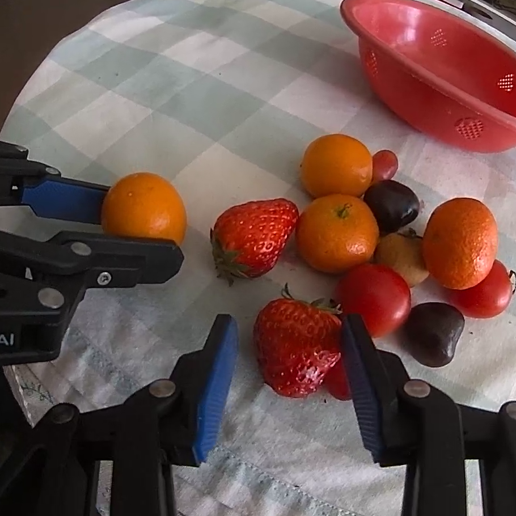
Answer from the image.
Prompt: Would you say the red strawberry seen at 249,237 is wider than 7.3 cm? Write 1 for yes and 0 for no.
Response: 0

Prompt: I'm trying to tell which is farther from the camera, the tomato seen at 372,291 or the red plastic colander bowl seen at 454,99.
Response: the red plastic colander bowl

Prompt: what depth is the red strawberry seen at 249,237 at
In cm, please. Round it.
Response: 14 cm

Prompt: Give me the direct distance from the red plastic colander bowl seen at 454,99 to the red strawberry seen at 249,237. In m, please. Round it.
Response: 0.13 m

